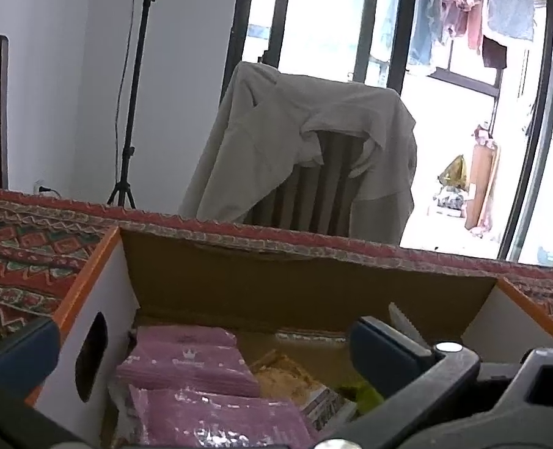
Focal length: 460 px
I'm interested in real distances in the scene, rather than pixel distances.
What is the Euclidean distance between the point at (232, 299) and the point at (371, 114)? ~871 millimetres
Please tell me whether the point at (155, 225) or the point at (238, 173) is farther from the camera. the point at (238, 173)
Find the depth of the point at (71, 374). ~186 millimetres
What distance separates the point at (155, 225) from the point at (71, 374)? ~356 millimetres
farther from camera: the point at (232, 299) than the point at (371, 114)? no
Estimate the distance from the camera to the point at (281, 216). ~1170 millimetres
